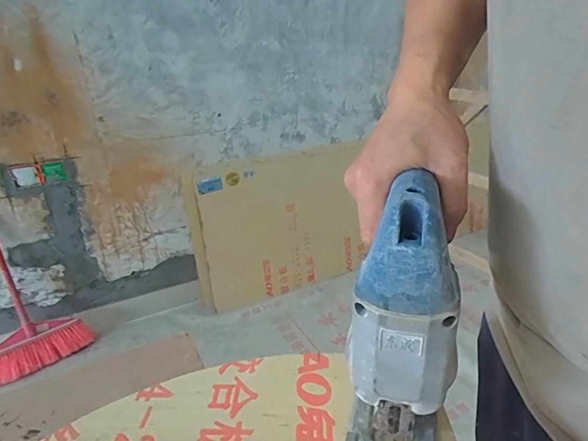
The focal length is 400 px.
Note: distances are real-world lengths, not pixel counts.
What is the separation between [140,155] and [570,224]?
145.3cm

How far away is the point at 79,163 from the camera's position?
54.92 inches

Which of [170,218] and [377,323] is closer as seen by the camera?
[377,323]

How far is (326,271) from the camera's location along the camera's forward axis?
73.93 inches

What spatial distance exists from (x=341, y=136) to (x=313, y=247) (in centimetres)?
53.6

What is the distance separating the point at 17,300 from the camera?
4.696 ft

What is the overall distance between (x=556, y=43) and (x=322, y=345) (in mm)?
1470

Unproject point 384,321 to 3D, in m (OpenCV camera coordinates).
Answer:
(0.057, 0.063, 0.246)

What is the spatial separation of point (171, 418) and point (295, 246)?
146.3 cm

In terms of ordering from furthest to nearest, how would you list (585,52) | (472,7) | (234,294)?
(234,294) > (472,7) > (585,52)

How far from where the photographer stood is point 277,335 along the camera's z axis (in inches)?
62.49

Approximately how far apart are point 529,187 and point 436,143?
65 mm

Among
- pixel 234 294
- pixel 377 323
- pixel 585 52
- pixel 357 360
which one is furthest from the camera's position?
pixel 234 294

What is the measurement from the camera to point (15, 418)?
1.176ft

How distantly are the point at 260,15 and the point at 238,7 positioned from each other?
95mm

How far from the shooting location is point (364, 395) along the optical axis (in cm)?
28.5

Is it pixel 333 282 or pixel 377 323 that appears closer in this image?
pixel 377 323

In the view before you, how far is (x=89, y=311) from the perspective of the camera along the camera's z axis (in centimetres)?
155.5

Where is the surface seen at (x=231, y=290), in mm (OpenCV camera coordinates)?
(-263, 296, 1680)

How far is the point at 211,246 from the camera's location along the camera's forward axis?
157.8cm

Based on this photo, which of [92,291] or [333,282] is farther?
[333,282]

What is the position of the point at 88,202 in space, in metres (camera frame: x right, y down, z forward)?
(-0.738, -0.064, 1.445)

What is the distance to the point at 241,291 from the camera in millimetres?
1705
